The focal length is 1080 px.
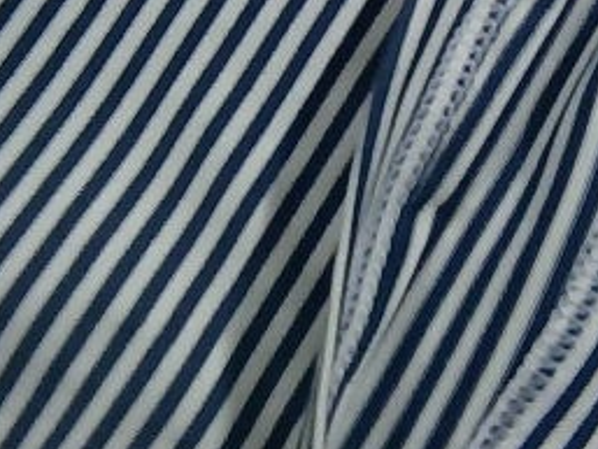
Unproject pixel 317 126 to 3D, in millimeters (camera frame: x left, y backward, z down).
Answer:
(-3, -196, -18)

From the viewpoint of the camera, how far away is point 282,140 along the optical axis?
0.641 feet

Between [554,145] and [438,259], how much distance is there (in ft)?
0.10

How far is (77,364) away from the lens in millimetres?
190

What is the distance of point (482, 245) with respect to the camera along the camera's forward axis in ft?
0.63

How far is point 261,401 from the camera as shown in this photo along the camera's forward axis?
0.19 m

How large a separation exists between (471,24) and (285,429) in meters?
0.08

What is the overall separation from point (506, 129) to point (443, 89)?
14mm

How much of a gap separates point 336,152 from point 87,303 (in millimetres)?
51

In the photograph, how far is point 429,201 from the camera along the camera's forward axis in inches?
7.67

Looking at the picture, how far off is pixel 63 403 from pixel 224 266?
3.6cm

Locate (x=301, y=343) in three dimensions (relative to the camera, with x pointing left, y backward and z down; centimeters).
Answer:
(0.0, -19.3, 2.1)

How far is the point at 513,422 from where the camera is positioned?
186mm

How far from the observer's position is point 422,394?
0.615 feet

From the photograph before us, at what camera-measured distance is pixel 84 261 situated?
191 mm

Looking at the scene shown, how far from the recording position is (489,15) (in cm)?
19.6

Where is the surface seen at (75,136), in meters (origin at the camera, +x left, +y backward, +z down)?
(0.040, -0.195, -0.016)
